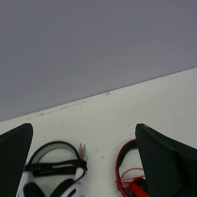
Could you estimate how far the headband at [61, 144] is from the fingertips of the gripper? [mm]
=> The headband at [61, 144] is 342 millimeters away.
